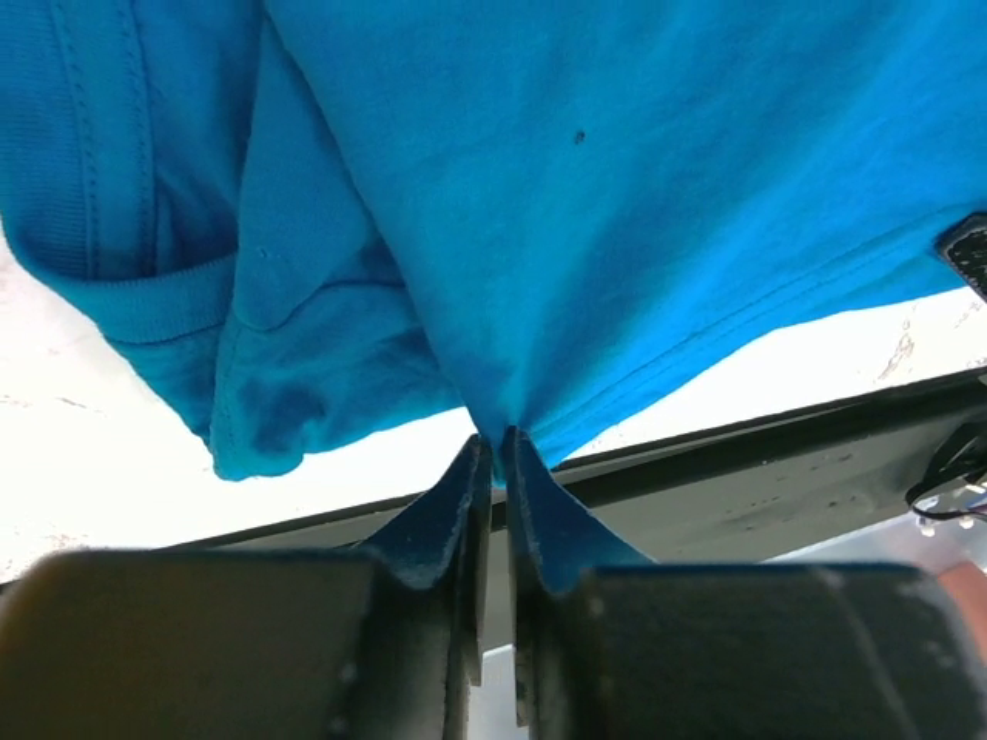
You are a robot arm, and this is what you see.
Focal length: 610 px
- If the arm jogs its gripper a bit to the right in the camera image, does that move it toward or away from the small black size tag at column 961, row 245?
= toward
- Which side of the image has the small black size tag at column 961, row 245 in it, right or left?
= right
